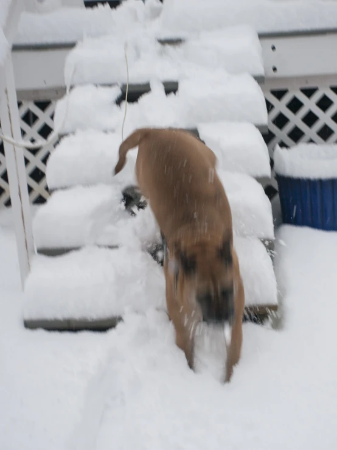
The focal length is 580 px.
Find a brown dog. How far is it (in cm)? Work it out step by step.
Position in the image: (191, 234)
Edges: (162, 130), (228, 380)
Apparent size = sqrt((228 - 162)^2 + (380 - 130)^2) = 259 px
Actual size ≈ 103.6 cm
Distance = focal length * actual size / apparent size = 580 * 103.6 / 259 = 232.0 cm
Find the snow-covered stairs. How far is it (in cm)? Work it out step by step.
Position in the image: (94, 195)
Edges: (58, 327), (238, 27)
Apparent size = sqrt((238 - 58)^2 + (327 - 27)^2) = 350 px
Actual size ≈ 169.5 cm
Distance = focal length * actual size / apparent size = 580 * 169.5 / 350 = 280.9 cm
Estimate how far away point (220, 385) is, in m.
2.249
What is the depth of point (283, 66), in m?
3.481
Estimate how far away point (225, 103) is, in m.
3.005
